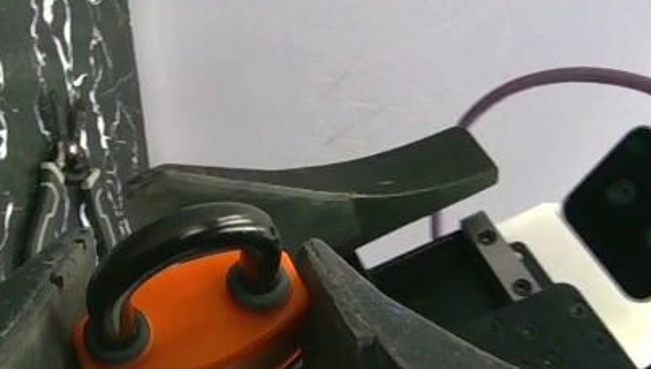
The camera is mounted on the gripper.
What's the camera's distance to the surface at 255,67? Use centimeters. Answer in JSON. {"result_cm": 67.5}
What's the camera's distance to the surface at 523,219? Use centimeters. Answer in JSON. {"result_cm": 25.3}
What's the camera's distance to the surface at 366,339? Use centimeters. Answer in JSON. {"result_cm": 9.4}
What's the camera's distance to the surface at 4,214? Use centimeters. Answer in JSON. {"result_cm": 46.0}
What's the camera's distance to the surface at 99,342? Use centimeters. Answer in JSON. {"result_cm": 11.7}
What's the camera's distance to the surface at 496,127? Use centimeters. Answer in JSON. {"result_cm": 63.2}
